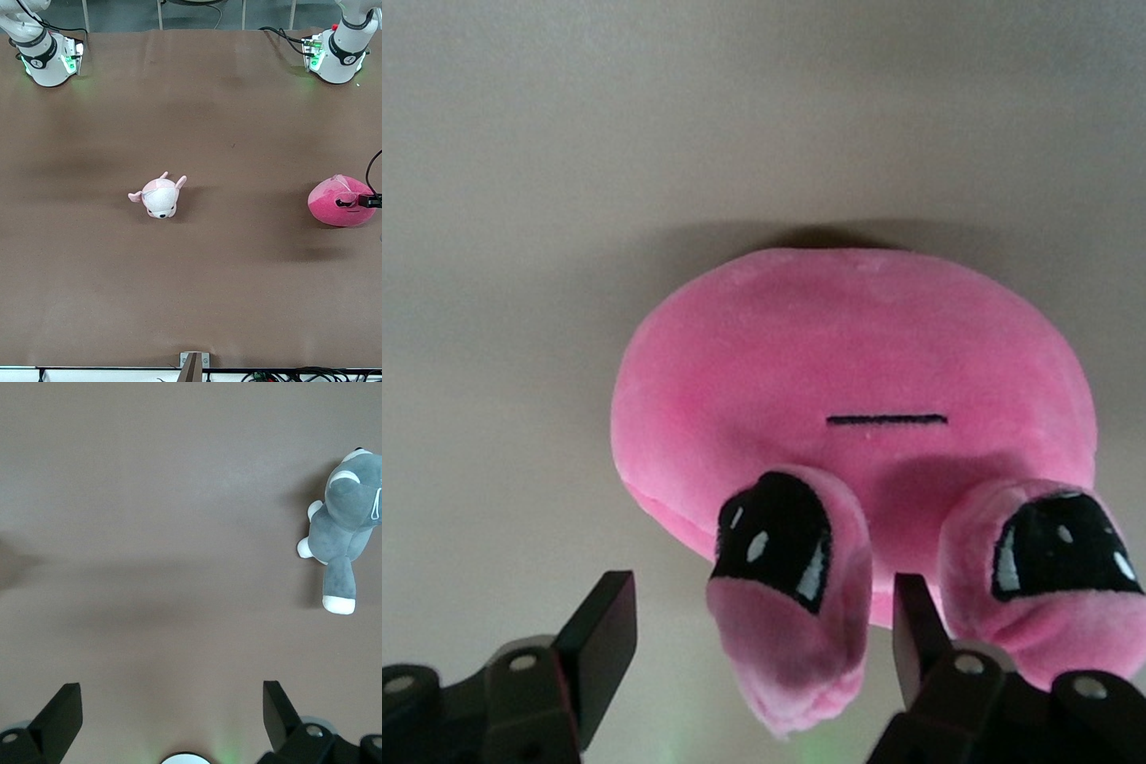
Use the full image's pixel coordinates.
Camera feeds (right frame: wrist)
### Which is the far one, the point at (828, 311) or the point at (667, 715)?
the point at (667, 715)

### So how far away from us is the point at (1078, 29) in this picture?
23.2 cm

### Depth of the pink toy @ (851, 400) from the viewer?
18.1 cm

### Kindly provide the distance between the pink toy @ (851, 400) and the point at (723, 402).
4.1 cm

